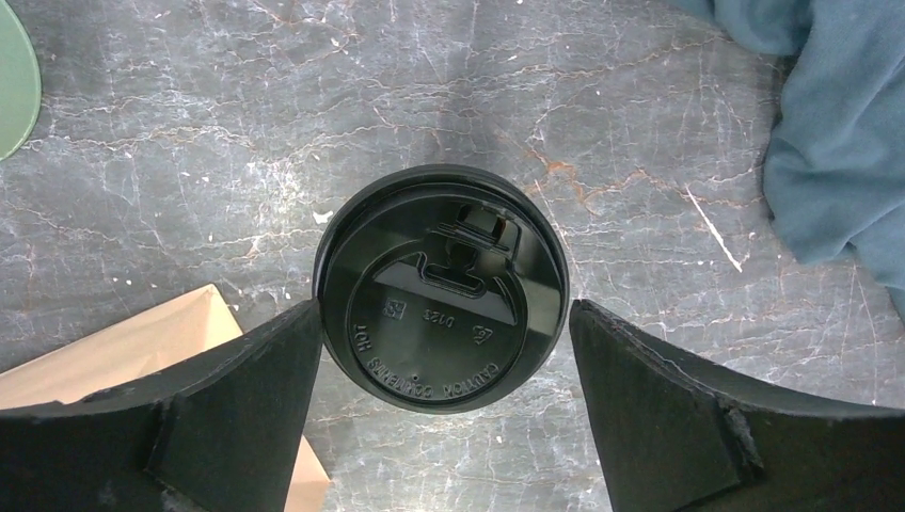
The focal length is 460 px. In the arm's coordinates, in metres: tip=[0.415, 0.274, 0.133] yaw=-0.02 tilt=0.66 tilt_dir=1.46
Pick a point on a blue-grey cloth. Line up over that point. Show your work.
Blue-grey cloth: pixel (834, 162)
Where the gripper would land: (445, 309)
Offset right in the image ≈ 0.204 m
Offset up in the image ≈ 0.044 m
Image right, in the arm's axes = (cos(yaw), sin(yaw)) = (cos(-0.02), sin(-0.02)) = (1.000, -0.020)
Image up, in the arm's axes = (-sin(yaw), cos(yaw)) = (0.020, 1.000)
Move = offset right × image right + offset up × image up = 0.204 × (1.000, -0.020) + 0.044 × (0.020, 1.000) = (0.205, 0.040) m
Target = tip + move = (0.415, 0.274) + (0.205, 0.040) = (0.620, 0.314) m
Distance to move = √(0.205² + 0.040²) = 0.209 m
Lined up to begin with (within 0.02 m)? 0.209 ≥ 0.02, so no
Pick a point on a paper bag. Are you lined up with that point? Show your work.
Paper bag: pixel (190, 324)
Where the gripper would land: (445, 309)
Offset right in the image ≈ -0.144 m
Offset up in the image ≈ -0.050 m
Image right, in the arm's axes = (cos(yaw), sin(yaw)) = (cos(-0.02), sin(-0.02)) = (1.000, -0.020)
Image up, in the arm's axes = (-sin(yaw), cos(yaw)) = (0.020, 1.000)
Move = offset right × image right + offset up × image up = -0.144 × (1.000, -0.020) + (-0.050) × (0.020, 1.000) = (-0.145, -0.047) m
Target = tip + move = (0.415, 0.274) + (-0.145, -0.047) = (0.270, 0.227) m
Distance to move = √((-0.145)² + (-0.047)²) = 0.152 m
Lined up (within 0.02 m)? 0.152 ≥ 0.02, so no
